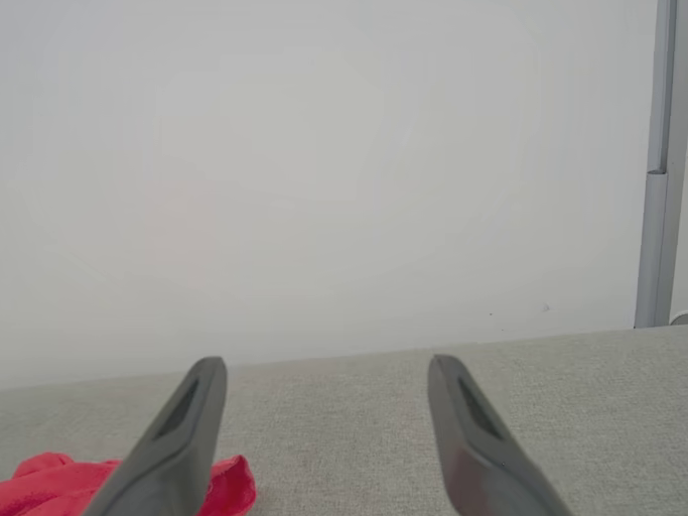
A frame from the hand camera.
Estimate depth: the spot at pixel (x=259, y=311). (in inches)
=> 25.1 inches
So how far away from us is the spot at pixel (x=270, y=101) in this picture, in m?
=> 0.560 meters
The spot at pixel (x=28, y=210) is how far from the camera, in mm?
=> 609 millimeters
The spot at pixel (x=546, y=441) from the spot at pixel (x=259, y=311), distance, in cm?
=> 39.6 centimeters
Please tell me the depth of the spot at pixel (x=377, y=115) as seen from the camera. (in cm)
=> 56.1 centimeters
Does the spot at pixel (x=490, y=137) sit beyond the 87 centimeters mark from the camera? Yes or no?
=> no
